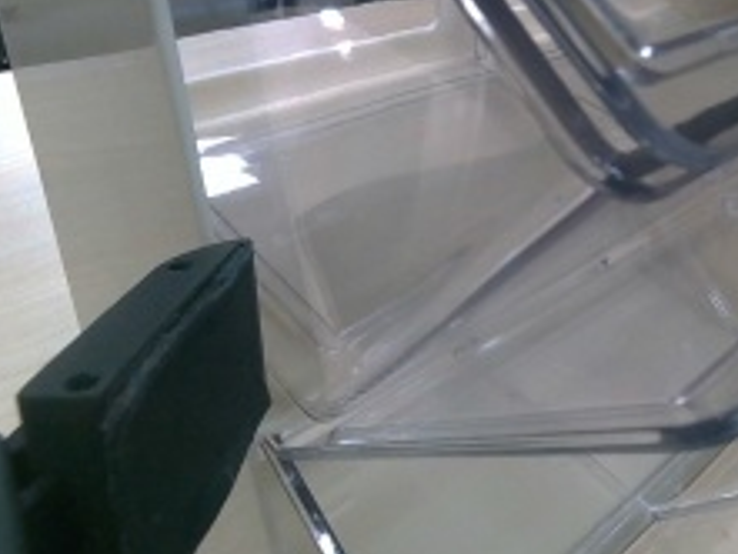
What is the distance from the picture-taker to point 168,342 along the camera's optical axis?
0.255ft

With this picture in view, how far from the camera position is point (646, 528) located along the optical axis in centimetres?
25.1

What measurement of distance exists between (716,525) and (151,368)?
245 mm

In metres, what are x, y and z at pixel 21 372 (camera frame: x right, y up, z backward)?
(-0.127, -0.035, -0.290)

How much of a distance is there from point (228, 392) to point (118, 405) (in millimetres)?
23

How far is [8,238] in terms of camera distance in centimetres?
34.5

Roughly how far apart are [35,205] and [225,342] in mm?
310

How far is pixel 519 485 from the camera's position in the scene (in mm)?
261

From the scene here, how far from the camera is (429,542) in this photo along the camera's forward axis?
0.245 m

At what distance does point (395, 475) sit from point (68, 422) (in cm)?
20.6

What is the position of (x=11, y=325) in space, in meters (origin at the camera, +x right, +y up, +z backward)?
(-0.139, -0.018, -0.306)

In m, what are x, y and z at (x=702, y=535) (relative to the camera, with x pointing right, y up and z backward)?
(0.119, -0.093, -0.250)

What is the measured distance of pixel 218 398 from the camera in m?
0.090

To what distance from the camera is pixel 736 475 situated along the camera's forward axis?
268 millimetres

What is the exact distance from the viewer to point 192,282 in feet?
0.288

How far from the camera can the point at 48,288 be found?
1.060ft
